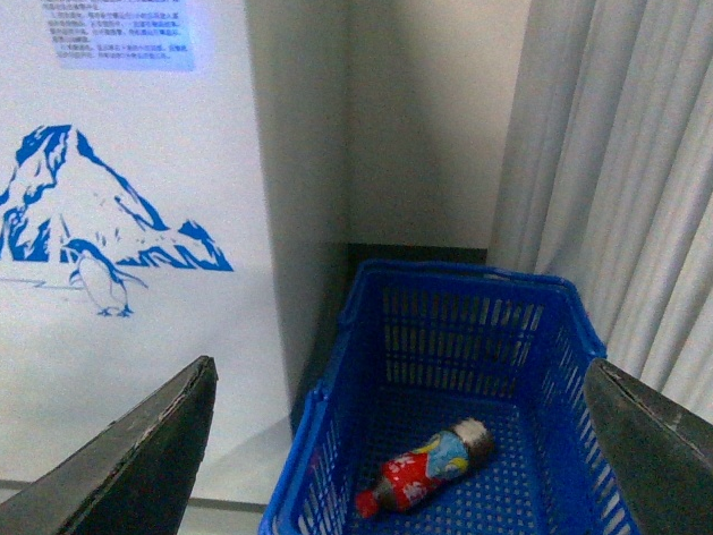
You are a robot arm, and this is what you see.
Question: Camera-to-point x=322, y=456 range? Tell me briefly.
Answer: Roughly 19.0 in from the viewpoint.

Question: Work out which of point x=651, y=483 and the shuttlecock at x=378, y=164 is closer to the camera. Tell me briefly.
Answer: I can't see the shuttlecock here.

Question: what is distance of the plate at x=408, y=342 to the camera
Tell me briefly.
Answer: I'd need a view that shows the plate, and this one doesn't.

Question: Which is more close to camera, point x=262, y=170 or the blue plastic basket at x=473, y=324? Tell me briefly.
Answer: Point x=262, y=170, I think.

